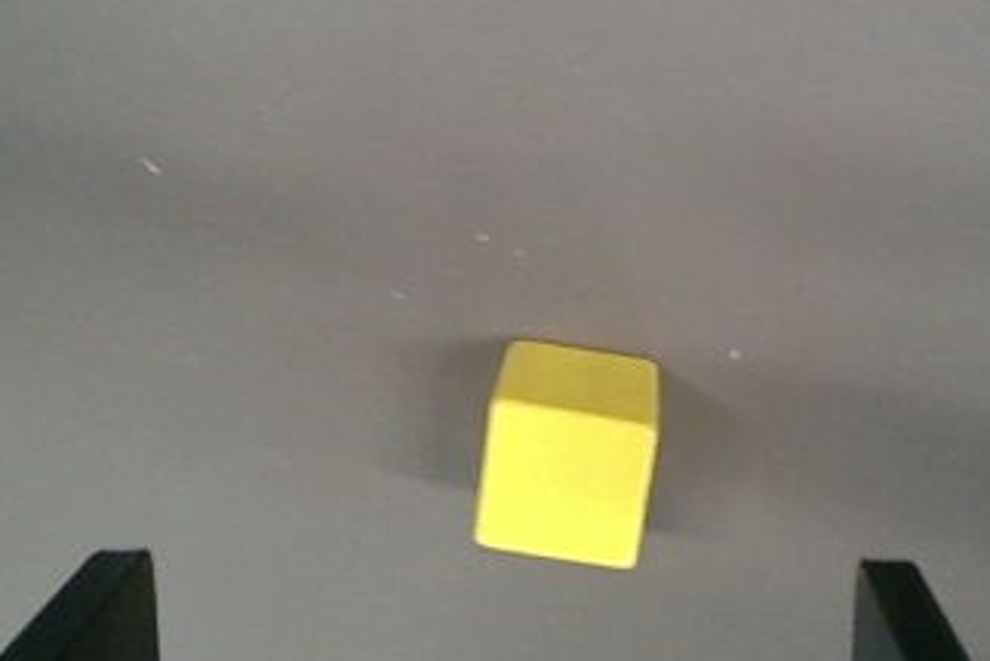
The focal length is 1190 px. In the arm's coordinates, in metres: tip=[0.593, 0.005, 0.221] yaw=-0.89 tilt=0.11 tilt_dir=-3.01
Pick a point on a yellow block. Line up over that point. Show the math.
Yellow block: at (576, 413)
Going straight down, the gripper lands at: (593, 198)
Error right in the picture ≈ -0.004 m
Error up in the picture ≈ -0.054 m
Picture right, in the arm's axes = (cos(yaw), sin(yaw)) = (cos(-0.89), sin(-0.89)) = (0.629, -0.777)
Picture up, in the arm's axes = (-sin(yaw), cos(yaw)) = (0.777, 0.629)
Move = error right · picture right + error up · picture up = -0.004 · (0.629, -0.777) + (-0.054) · (0.777, 0.629) = (-0.044, -0.031) m
Target = tip + move = (0.593, 0.005) + (-0.044, -0.031) = (0.549, -0.026) m
Distance to move = √((-0.044)² + (-0.031)²) = 0.054 m
Lined up to begin with (within 0.02 m)? 0.054 ≥ 0.02, so no
